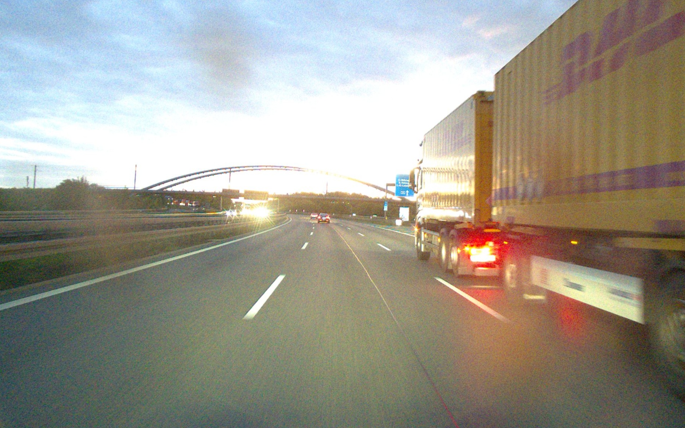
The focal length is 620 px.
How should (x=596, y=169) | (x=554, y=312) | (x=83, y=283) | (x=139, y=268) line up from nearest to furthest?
(x=596, y=169) → (x=554, y=312) → (x=83, y=283) → (x=139, y=268)

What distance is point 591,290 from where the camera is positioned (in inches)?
281

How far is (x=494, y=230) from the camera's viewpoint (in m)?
12.3

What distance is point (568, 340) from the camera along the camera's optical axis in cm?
756

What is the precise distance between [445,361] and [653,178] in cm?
264

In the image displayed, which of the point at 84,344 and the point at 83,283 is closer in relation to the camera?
the point at 84,344

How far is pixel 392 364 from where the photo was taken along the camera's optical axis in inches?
251

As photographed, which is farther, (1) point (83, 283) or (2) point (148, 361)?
(1) point (83, 283)

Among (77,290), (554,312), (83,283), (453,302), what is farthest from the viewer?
(83,283)

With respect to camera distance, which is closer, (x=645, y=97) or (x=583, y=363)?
(x=645, y=97)

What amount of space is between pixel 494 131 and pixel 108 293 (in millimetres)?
7791

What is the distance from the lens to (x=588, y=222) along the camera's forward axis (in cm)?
702

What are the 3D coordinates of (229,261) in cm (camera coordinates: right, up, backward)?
(-345, -140, -1898)

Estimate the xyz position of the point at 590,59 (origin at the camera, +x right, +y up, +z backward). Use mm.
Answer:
(2829, 1683, -6950)

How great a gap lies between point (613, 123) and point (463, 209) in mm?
7596

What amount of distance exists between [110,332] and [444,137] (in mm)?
10917

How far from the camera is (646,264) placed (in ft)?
22.2

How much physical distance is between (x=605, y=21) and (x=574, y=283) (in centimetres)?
301

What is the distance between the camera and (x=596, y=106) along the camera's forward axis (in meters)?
6.79

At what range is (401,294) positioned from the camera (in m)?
11.7

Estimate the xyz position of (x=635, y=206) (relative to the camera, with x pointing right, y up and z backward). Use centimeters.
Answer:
(284, 7, -591)

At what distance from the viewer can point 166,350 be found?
6.80m

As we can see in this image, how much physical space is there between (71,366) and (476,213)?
8646 millimetres
